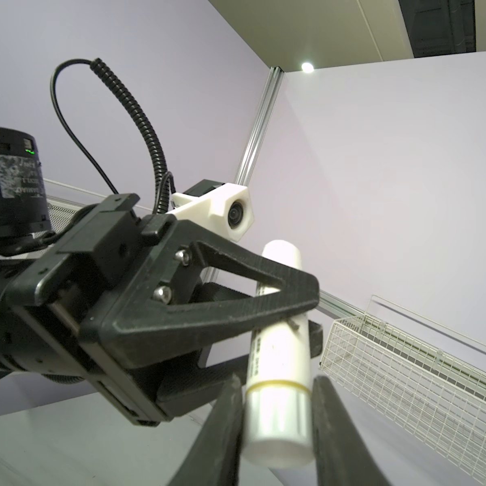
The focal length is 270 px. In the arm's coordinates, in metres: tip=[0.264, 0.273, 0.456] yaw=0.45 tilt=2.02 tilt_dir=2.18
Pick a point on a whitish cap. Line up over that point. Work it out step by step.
Whitish cap: at (277, 425)
Going straight down, the gripper lands at: (276, 392)
Gap right in the image ≈ 0.002 m
Gap up in the image ≈ -0.013 m
Image right, in the arm's axes = (cos(yaw), sin(yaw)) = (cos(0.45), sin(0.45)) = (0.900, 0.435)
Image up, in the arm's axes = (-sin(yaw), cos(yaw)) = (-0.435, 0.900)
Move = gap right × image right + gap up × image up = 0.002 × (0.900, 0.435) + (-0.013) × (-0.435, 0.900) = (0.007, -0.011) m
Target = tip + move = (0.264, 0.273) + (0.007, -0.011) = (0.271, 0.262) m
Length of the move = √(0.007² + (-0.011)²) = 0.013 m
Lined up already (within 0.02 m)? 0.013 < 0.02, so yes
